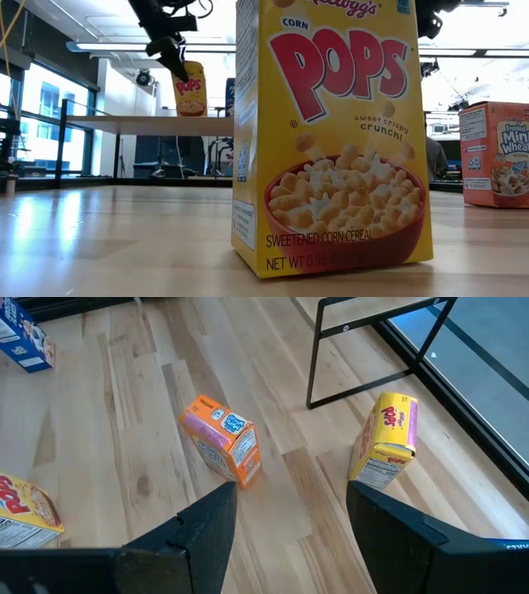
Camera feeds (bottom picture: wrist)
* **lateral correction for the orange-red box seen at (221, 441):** left
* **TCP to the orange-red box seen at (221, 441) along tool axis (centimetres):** 15.5
